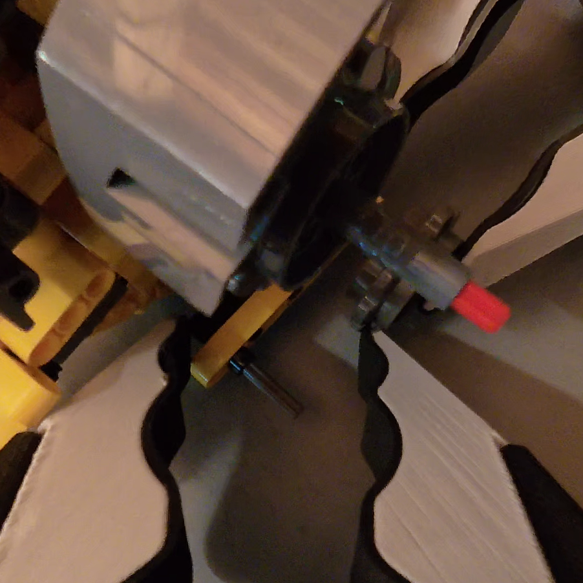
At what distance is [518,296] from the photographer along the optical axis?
0.558 feet

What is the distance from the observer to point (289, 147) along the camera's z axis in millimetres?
53

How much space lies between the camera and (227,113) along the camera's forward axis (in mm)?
51

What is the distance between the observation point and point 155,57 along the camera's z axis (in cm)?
5.2

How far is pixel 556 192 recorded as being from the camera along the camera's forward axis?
12.8 centimetres

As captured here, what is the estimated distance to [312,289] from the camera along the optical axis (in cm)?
17.0

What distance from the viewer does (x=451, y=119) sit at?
0.200m

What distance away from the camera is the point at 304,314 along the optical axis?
167 mm

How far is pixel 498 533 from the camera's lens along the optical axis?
0.233 feet
